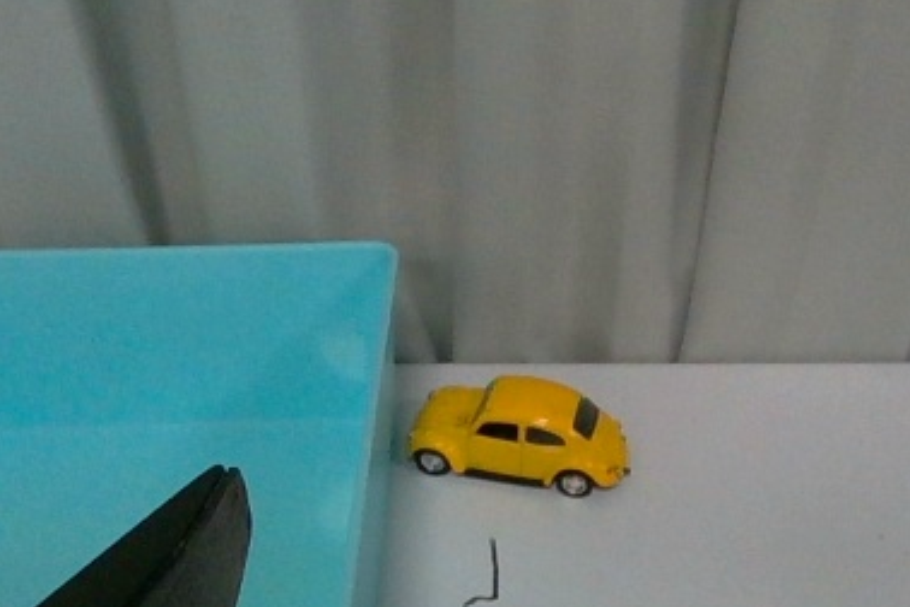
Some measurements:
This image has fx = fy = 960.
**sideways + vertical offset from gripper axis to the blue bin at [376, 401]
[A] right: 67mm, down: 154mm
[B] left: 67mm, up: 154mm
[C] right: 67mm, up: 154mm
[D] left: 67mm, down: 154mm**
[D]

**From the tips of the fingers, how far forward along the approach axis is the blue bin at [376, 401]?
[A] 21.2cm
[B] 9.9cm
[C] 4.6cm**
[A]

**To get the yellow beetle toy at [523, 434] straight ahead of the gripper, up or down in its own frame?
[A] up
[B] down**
[B]

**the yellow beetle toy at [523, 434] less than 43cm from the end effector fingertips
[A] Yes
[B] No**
[A]

